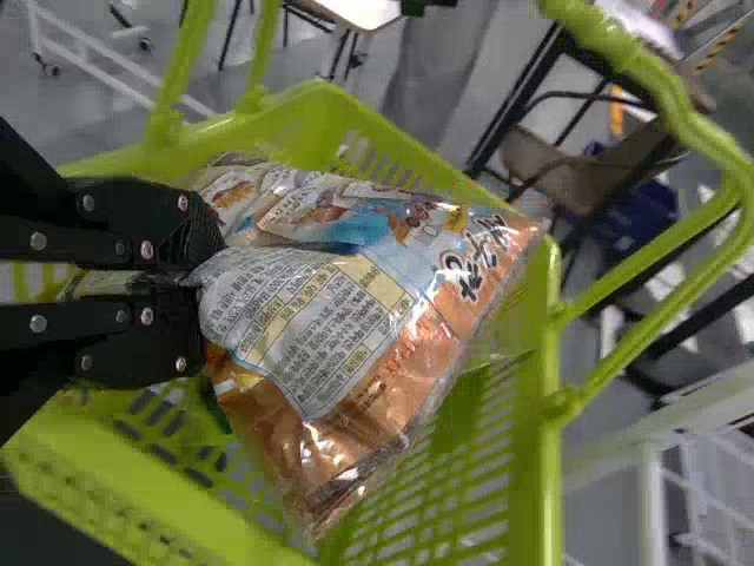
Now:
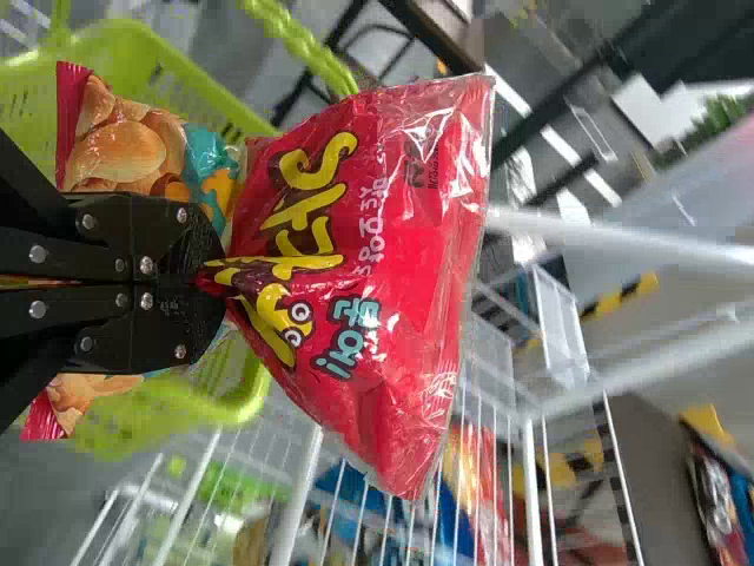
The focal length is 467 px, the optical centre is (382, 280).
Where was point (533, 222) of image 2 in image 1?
out of view
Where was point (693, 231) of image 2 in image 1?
out of view
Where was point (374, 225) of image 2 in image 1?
moved
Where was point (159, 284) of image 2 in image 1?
moved
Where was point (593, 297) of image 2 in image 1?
out of view
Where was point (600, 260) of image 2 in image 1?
out of view
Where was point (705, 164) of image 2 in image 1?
out of view
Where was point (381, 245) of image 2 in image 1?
moved
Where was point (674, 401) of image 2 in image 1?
out of view
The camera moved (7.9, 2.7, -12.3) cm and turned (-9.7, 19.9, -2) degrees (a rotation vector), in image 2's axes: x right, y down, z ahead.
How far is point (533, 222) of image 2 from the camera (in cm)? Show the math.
Same point in image 1: out of view, so can't triangulate
Estimated depth ≈ 33.7 cm
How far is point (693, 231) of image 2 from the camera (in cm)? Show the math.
Same point in image 1: out of view, so can't triangulate
Estimated depth ≈ 172.2 cm
